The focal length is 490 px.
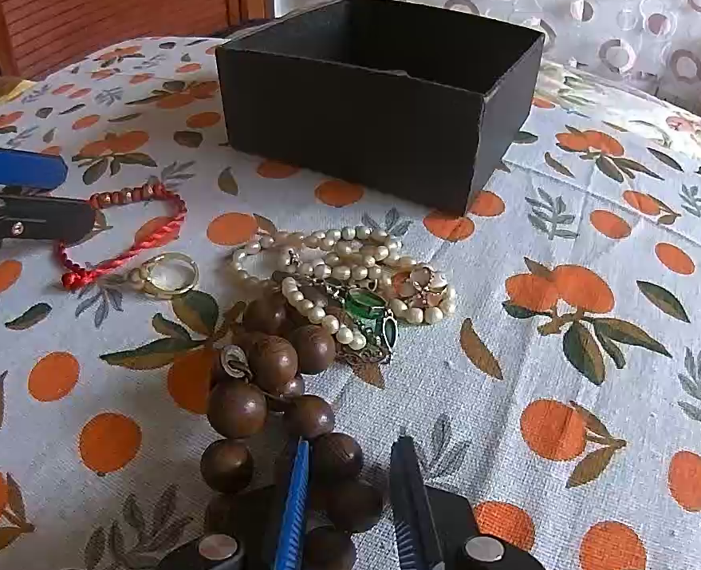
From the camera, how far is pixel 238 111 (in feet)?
0.72

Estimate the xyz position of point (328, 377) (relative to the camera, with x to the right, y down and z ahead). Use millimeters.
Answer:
(-6, 27, 145)

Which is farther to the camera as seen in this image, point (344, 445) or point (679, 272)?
point (679, 272)

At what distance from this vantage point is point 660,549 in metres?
0.10

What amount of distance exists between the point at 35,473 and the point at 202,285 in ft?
0.29

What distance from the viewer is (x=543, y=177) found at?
0.23m

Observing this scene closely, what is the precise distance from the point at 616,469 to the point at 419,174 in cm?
13.2

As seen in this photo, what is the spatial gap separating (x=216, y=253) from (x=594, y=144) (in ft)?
0.72

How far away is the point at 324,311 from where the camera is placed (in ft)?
0.46

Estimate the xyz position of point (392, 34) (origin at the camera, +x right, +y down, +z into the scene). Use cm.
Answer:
(2.6, -15.5, 27.5)

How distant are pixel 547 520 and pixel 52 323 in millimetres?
178

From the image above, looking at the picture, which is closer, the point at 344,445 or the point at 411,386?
the point at 344,445

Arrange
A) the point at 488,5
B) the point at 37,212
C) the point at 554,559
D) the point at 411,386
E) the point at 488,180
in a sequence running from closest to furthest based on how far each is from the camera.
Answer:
the point at 554,559
the point at 411,386
the point at 37,212
the point at 488,180
the point at 488,5

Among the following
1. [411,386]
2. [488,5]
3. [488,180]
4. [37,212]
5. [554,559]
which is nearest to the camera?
[554,559]

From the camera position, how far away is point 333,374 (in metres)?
0.15

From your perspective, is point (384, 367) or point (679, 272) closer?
point (384, 367)

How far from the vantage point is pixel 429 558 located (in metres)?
0.07

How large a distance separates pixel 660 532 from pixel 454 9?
2.10 m

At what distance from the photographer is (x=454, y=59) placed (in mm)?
264

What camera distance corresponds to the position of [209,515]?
0.340ft

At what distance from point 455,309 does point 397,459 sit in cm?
7.0

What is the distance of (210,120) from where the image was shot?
26.7 cm

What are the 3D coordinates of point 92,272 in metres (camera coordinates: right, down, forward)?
(-0.101, -0.007, 0.174)
